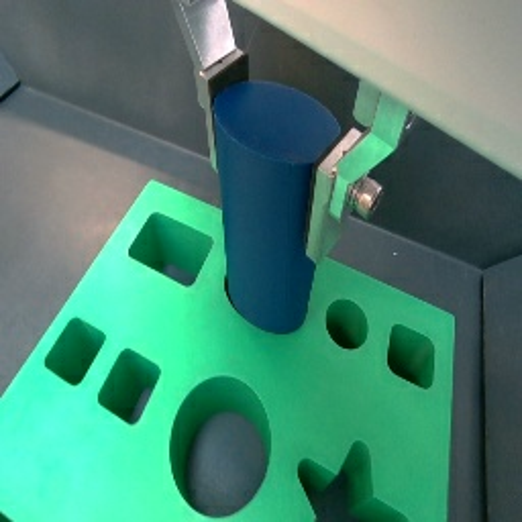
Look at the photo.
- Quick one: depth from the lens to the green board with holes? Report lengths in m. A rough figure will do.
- 0.17 m
